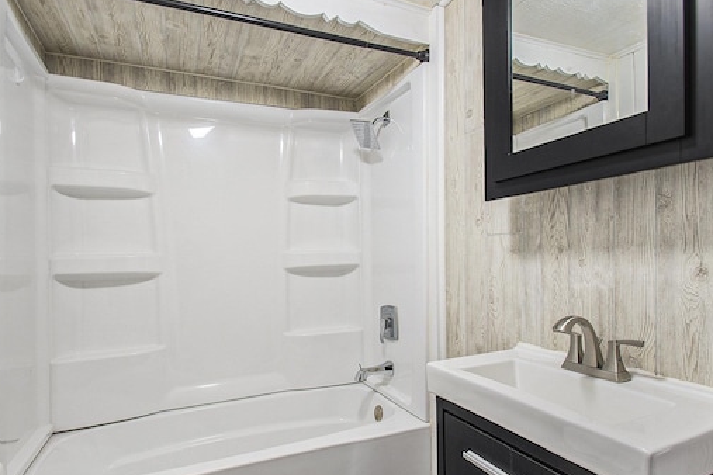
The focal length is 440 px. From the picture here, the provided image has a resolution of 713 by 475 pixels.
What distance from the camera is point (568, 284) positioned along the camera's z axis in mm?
1332

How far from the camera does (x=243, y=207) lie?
8.07ft

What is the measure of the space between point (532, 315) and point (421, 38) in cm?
129

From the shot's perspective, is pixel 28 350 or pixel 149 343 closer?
pixel 28 350

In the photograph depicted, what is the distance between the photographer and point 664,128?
94 cm

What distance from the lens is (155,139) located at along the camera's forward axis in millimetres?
2284

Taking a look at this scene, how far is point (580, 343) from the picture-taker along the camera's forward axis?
4.01ft

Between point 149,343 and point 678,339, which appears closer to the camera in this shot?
point 678,339

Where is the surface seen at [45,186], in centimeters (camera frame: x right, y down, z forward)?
(-143, -24, 203)

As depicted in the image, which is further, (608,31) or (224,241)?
(224,241)

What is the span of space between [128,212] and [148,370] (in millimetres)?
800

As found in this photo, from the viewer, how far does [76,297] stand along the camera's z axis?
209 cm

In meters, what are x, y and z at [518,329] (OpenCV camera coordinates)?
(0.57, 0.32, 1.52)

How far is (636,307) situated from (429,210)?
0.96m

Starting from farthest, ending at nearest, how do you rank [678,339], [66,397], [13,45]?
[66,397], [13,45], [678,339]

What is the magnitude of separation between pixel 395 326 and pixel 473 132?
3.46ft

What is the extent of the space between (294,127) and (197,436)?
1757 millimetres

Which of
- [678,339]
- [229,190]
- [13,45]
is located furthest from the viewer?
[229,190]

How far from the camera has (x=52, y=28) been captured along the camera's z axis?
190 cm

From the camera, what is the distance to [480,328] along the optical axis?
171cm

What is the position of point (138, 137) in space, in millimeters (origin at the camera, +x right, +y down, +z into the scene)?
(-1110, -512, 2242)

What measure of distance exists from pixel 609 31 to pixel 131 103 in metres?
2.08

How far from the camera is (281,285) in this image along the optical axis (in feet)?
8.25
